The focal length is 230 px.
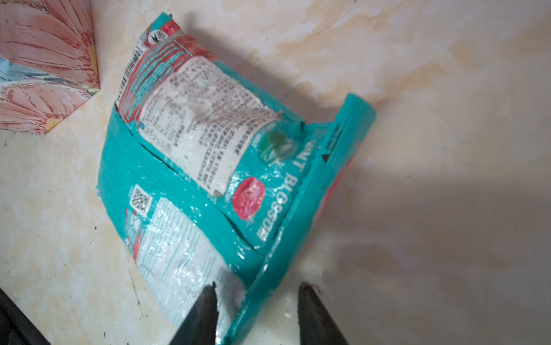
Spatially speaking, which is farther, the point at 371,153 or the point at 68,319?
the point at 68,319

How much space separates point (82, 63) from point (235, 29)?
14.4 cm

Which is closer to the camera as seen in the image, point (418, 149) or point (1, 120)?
point (418, 149)

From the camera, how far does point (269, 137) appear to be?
0.276ft

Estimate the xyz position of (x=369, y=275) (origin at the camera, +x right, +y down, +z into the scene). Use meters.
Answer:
(0.039, 0.040, 0.104)

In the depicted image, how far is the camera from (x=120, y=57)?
178 mm

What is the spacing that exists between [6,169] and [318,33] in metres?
0.41

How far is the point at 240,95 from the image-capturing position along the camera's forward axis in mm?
100

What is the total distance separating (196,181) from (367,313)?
8.8cm

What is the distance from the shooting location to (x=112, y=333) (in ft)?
0.57

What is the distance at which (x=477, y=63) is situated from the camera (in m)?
0.09

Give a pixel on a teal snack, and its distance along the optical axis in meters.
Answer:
(206, 167), 0.091 meters

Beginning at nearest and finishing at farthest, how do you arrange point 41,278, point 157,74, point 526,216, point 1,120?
point 526,216, point 157,74, point 1,120, point 41,278

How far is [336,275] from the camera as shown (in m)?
0.11

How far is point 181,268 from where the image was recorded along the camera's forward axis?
10.2cm

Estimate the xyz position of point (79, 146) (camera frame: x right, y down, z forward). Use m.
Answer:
(-0.181, -0.023, 0.200)

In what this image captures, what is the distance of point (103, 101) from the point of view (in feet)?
0.61

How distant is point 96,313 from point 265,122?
21.1 cm
